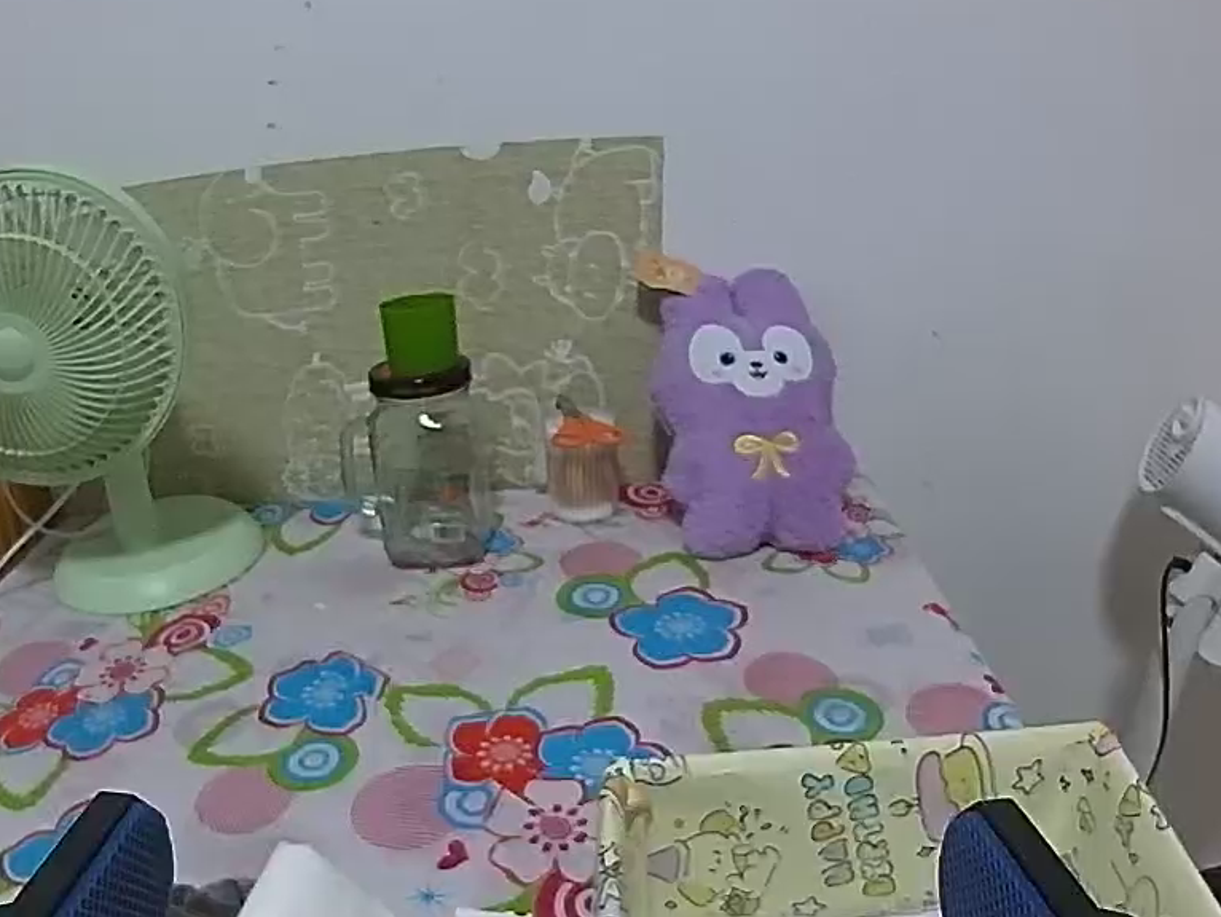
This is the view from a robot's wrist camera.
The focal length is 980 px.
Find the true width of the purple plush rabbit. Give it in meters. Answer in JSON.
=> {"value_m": 0.119}
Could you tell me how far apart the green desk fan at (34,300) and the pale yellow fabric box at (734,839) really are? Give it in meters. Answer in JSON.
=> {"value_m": 0.488}
